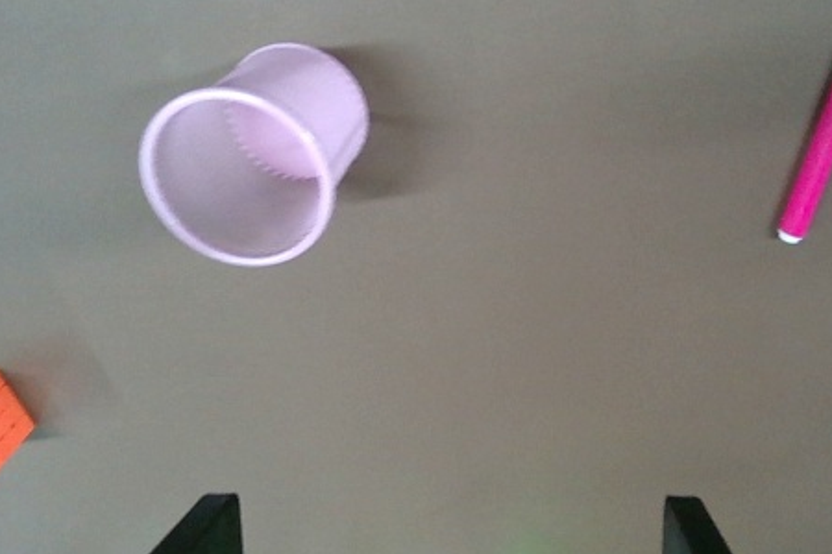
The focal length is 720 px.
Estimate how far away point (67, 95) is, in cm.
41.8
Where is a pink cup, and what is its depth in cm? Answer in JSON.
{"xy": [246, 156], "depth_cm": 42.4}
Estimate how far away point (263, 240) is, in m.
0.371
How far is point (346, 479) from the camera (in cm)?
56.9
